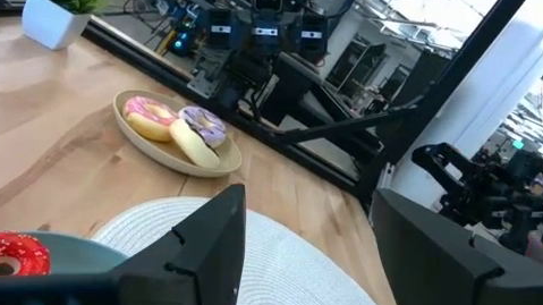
- Is point (253, 206) farther from the camera than point (268, 301), or is it the other way around?
- point (253, 206)
- quick check: point (240, 217) or the red donut at (0, 255) closer to cam?
- point (240, 217)
- Would you say point (460, 96) or point (427, 34) is farther from the camera?
- point (427, 34)
- Tell me the distance between the camera and point (402, 10). Measure in metres.
- 3.52 m
- Give me the range from the camera to point (389, 20). Measure in metres.
- 3.61 m
- I want to know how far point (402, 10) is from point (460, 96). Measure in metres.
- 1.21 m
